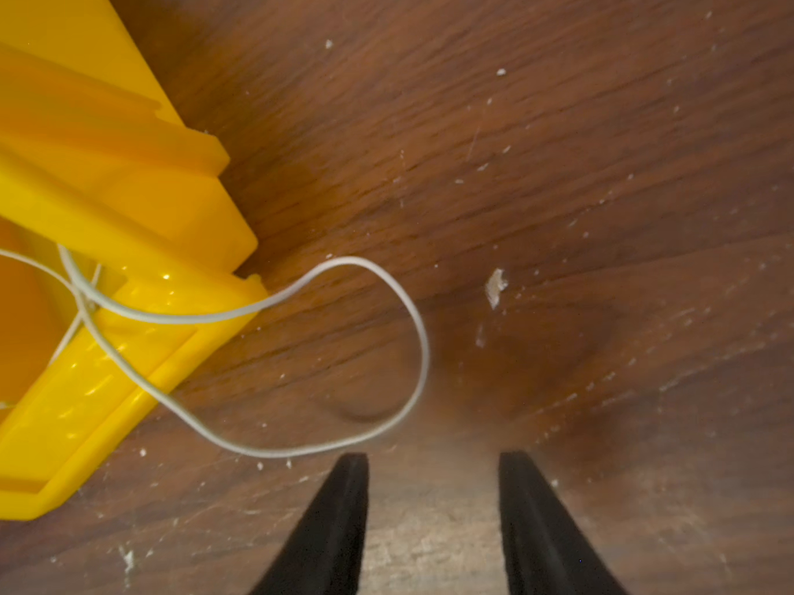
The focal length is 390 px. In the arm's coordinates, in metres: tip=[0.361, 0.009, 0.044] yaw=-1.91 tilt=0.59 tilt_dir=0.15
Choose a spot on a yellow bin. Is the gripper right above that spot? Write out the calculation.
Yellow bin: at (7, 106)
Where the gripper would land: (443, 433)
Error right in the image ≈ -0.073 m
Error up in the image ≈ 0.076 m
Image right, in the arm's axes = (cos(yaw), sin(yaw)) = (cos(-1.91), sin(-1.91)) = (-0.333, -0.943)
Image up, in the arm's axes = (-sin(yaw), cos(yaw)) = (0.943, -0.333)
Move = error right · image right + error up · image up = -0.073 · (-0.333, -0.943) + 0.076 · (0.943, -0.333) = (0.096, 0.044) m
New position = tip + move = (0.361, 0.009) + (0.096, 0.044) = (0.457, 0.053) m
Distance to move = √(0.096² + 0.044²) = 0.106 m
Lined up (within 0.02 m)? 0.106 ≥ 0.02, so no
